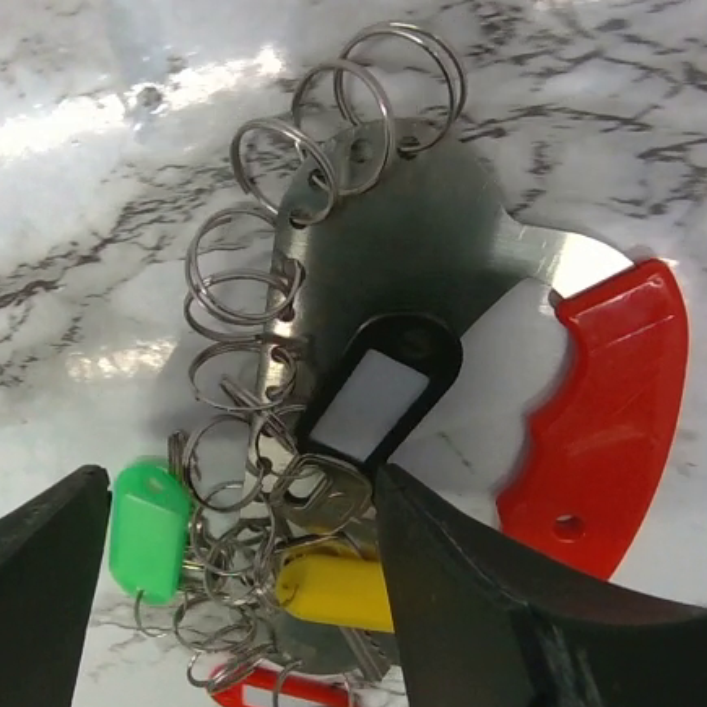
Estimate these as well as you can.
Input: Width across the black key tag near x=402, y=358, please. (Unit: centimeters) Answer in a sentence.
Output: The black key tag near x=402, y=358 is roughly 2.1cm across.
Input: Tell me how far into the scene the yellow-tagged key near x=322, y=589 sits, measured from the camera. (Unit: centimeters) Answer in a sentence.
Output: Measured from the camera, the yellow-tagged key near x=322, y=589 is 16.4cm away.
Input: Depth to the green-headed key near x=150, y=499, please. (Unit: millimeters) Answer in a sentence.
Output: From where the picture was taken, the green-headed key near x=150, y=499 is about 165mm away.
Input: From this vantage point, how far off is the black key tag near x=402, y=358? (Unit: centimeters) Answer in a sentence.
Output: From the lens, the black key tag near x=402, y=358 is about 13.2cm away.
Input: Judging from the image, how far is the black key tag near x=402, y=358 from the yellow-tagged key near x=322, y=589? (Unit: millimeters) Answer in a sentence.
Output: Taking depth into account, the black key tag near x=402, y=358 and the yellow-tagged key near x=322, y=589 are 67mm apart.
